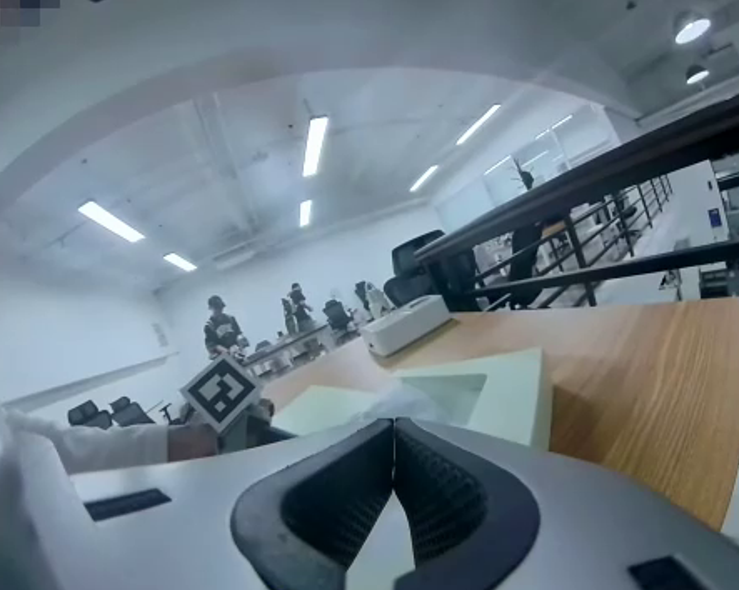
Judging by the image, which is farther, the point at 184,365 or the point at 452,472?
the point at 184,365

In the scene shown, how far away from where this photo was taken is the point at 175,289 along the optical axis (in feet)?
15.461

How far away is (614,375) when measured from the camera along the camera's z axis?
0.716 ft

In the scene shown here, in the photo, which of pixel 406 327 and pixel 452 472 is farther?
pixel 406 327

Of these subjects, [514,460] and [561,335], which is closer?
[514,460]

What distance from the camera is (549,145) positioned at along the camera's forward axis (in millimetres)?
3644

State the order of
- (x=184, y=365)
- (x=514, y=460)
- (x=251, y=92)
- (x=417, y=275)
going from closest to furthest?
(x=514, y=460), (x=417, y=275), (x=251, y=92), (x=184, y=365)

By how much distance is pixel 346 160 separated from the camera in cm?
407.5

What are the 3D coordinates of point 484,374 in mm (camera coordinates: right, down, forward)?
(141, 100, 286)

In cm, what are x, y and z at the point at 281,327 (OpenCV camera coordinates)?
(-169.9, 62.1, 476.9)

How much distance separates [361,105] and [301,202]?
219.6 cm

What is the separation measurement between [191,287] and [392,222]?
443.9 centimetres

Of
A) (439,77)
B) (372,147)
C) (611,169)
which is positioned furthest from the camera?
(372,147)

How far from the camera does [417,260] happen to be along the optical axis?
44.39 inches

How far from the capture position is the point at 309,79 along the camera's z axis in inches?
93.39

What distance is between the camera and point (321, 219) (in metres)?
5.125

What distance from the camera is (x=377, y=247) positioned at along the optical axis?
522.8 centimetres

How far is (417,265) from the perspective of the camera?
1245 millimetres

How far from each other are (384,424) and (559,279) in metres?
0.685

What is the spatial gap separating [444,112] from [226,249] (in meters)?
4.803

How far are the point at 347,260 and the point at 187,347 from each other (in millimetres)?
3703

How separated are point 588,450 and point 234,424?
34.0cm

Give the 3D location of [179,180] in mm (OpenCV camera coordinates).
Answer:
(-2638, -1536, 2922)
